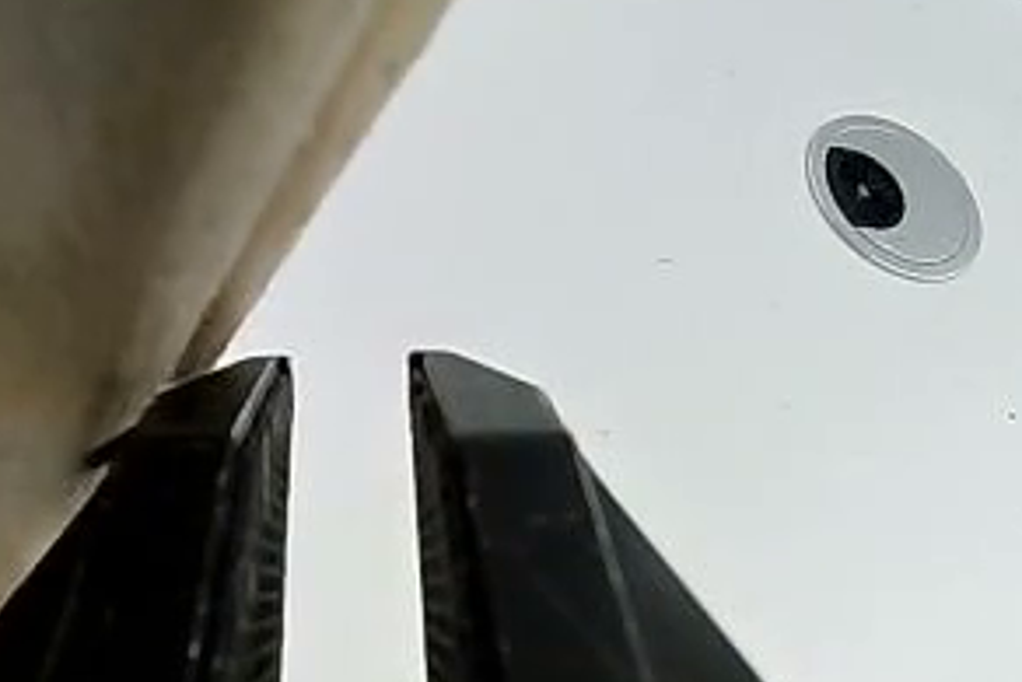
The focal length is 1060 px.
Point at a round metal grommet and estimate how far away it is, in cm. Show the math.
Position in the image: (897, 201)
Edge pixels: (823, 128), (961, 267)
Size in pixels = √((961 - 823)² + (267 - 128)²) = 196 px
Real size ≈ 5.6 cm
Depth = focal length × real size / size in pixels = 1060 × 5.6 / 196 = 30.3 cm
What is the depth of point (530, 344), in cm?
26.1
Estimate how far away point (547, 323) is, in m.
0.26
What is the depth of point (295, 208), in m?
0.07
